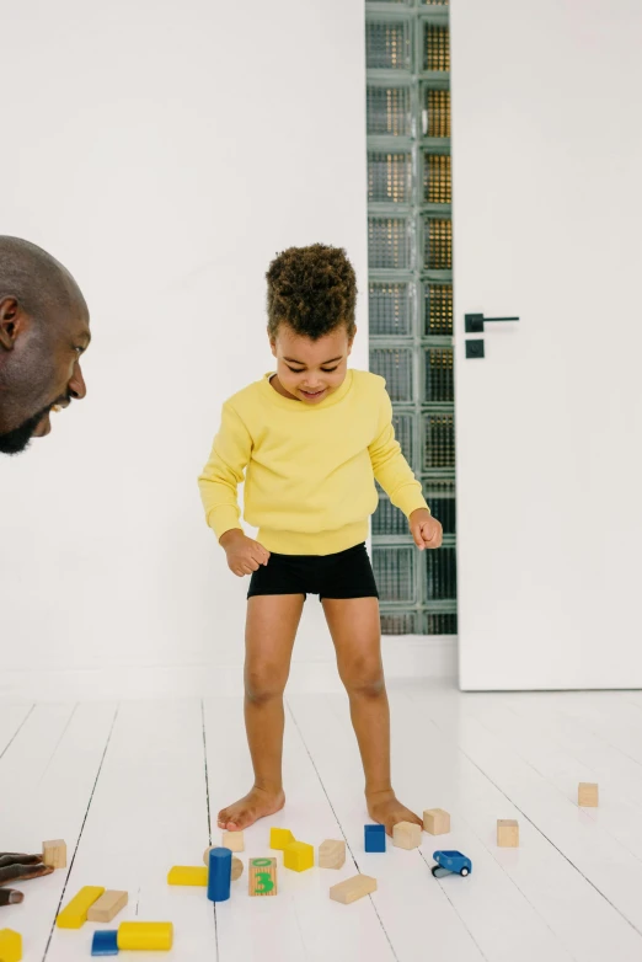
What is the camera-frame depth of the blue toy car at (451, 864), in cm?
147.6
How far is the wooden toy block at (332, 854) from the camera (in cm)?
152.1
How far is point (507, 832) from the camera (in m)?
1.596
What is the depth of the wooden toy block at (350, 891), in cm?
140.0
